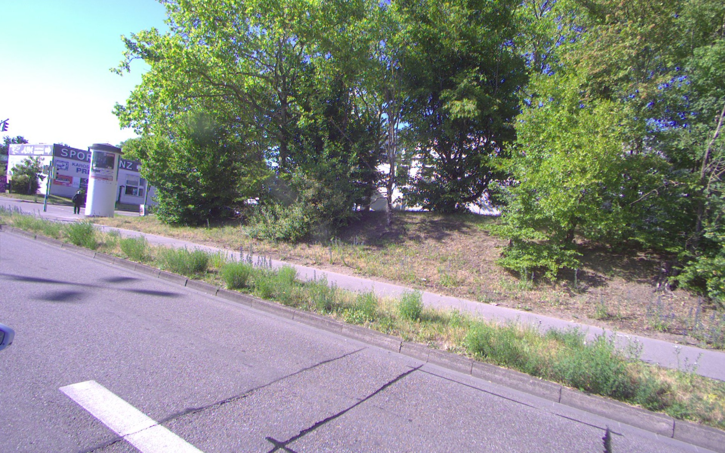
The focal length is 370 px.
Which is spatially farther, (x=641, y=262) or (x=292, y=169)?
(x=292, y=169)

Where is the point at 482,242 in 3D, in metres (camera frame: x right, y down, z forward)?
(3.89, 0.20, 12.23)

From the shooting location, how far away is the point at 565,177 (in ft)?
31.4

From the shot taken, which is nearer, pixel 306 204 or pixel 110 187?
pixel 306 204

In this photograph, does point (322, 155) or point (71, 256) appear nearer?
point (71, 256)

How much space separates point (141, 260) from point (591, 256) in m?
12.0

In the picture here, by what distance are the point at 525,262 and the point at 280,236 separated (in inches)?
323

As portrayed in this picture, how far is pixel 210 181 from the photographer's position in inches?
638

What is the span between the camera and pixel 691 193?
27.9 feet

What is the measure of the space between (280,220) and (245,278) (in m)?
6.91

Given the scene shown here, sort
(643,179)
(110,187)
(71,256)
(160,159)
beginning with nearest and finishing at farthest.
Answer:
(643,179)
(71,256)
(160,159)
(110,187)

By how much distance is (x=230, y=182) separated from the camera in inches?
696

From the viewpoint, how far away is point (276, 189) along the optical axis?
1428cm

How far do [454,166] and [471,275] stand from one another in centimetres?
650

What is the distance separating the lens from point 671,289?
8.70 meters

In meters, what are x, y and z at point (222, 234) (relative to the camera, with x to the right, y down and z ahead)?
(-5.84, -0.08, 15.37)

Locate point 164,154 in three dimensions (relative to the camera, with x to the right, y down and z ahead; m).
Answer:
(-9.23, -3.62, 17.20)

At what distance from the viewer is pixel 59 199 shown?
44.7 m

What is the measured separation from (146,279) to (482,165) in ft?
33.0

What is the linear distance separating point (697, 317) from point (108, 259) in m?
13.0

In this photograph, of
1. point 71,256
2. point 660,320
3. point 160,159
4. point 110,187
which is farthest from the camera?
point 110,187

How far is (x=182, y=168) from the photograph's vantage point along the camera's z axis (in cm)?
1679

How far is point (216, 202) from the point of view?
1676cm
